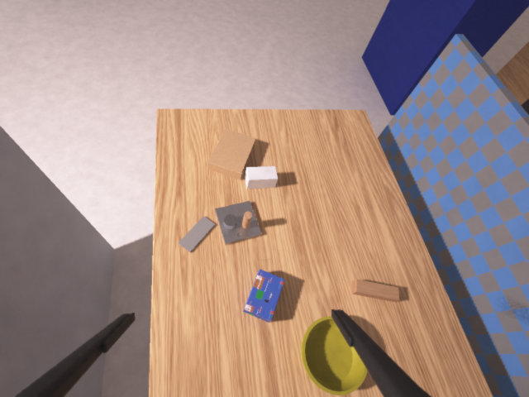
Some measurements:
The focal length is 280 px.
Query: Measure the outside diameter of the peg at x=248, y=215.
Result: ~0.6in.
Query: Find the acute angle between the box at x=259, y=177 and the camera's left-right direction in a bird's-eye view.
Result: ~9 degrees.
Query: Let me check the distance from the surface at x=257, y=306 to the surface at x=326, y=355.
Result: ~5.5in.
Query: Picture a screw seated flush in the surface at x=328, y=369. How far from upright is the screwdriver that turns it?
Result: ~0 degrees.
